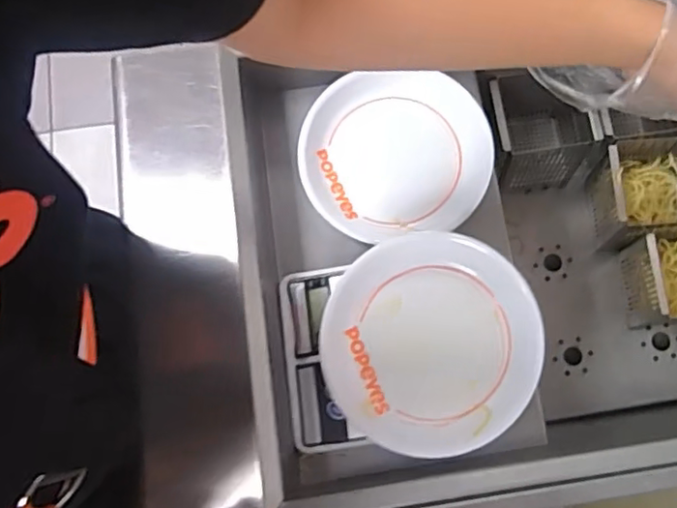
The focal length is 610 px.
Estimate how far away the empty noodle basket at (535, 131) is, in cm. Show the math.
Edge pixels: (494, 130), (603, 130)
Real size ~ 12.5 cm
Size in the image = 603 - 494 = 109 px
Depth = focal length * real size / size in the image = 610 * 12.5 / 109 = 70.0 cm
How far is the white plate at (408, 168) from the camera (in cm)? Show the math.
Edge pixels: (297, 157), (494, 157)
Real size ~ 18.4 cm
Size in the image = 494 - 297 = 197 px
Depth = focal length * real size / size in the image = 610 * 18.4 / 197 = 57.0 cm
